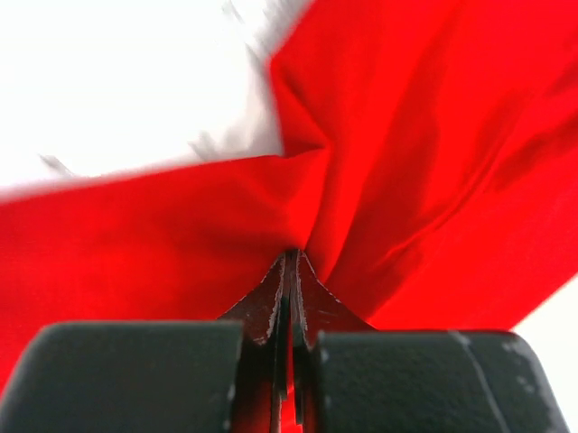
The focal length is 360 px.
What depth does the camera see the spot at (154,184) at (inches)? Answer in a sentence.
The spot at (154,184) has a depth from the camera of 5 in.
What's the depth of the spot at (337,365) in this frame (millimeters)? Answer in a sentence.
The distance between the lens and the spot at (337,365) is 32 mm.
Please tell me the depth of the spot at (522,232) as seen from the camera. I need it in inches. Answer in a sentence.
From the viewpoint of this photo, the spot at (522,232) is 7 in away.
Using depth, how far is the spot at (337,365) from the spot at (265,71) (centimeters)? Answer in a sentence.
The distance separating the spot at (337,365) and the spot at (265,71) is roughly 12 cm.
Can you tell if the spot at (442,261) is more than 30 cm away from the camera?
no
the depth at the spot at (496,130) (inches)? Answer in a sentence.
The depth of the spot at (496,130) is 6 in.
